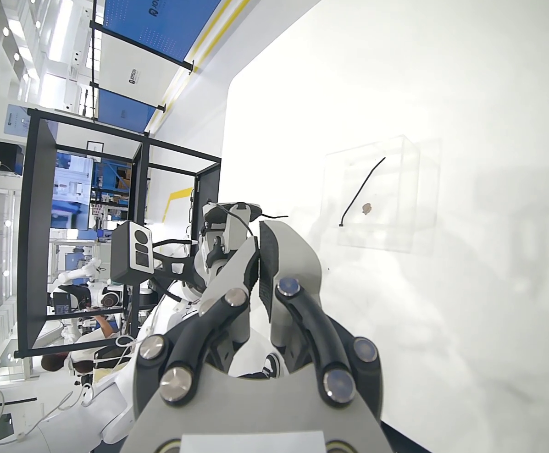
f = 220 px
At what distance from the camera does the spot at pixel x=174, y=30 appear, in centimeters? 220.5 cm.
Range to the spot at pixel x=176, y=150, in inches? 39.6 in.
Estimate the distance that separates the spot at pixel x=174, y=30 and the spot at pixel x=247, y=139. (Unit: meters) 2.746 m.
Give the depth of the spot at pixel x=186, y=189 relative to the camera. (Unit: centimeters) 263.6 cm.
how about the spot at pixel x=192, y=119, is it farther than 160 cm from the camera Yes.
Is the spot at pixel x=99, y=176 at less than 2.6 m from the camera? No.
